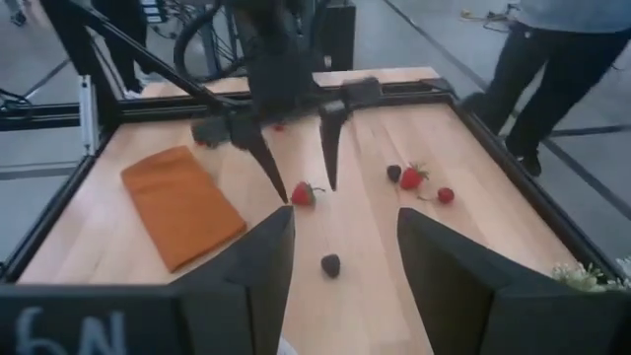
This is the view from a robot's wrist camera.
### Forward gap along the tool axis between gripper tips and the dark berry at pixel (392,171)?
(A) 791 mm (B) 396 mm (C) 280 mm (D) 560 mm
B

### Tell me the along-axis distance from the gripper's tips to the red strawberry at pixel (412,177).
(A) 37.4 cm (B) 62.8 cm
A

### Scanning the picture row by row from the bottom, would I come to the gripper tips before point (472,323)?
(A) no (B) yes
A

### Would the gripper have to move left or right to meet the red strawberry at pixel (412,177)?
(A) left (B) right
B

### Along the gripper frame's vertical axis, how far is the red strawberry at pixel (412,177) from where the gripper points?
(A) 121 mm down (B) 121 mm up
A

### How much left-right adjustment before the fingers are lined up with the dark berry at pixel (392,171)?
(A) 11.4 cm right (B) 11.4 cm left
A

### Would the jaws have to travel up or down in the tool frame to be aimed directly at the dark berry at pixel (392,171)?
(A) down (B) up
A

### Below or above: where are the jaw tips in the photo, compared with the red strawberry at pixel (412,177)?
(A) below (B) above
A

